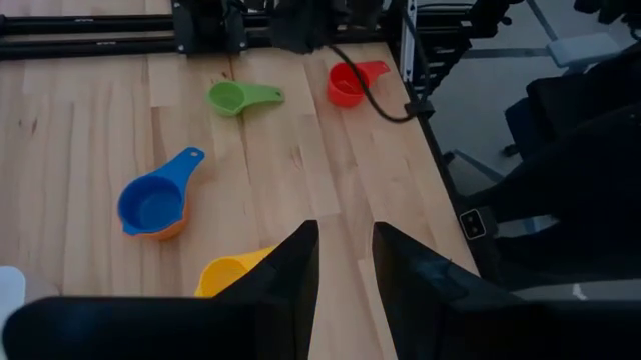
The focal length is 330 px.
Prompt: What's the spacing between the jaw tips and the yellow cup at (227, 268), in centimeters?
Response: My estimate: 37.0cm.

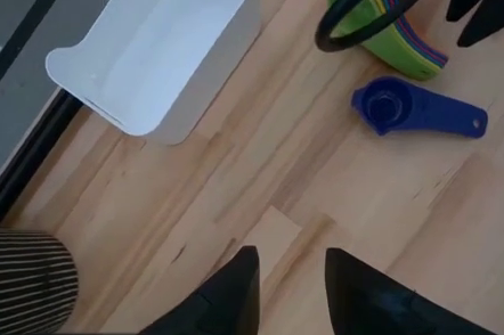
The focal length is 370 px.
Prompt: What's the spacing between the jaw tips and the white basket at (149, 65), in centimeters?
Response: My estimate: 38.5cm.

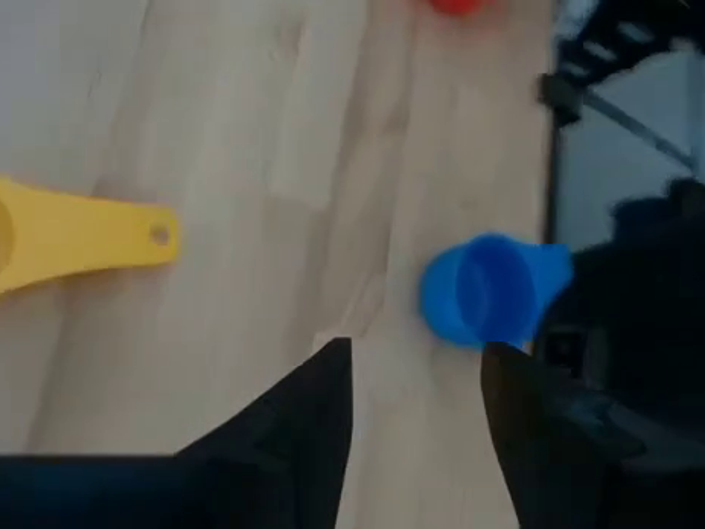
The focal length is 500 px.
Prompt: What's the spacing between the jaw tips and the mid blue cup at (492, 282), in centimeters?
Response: My estimate: 27.9cm.

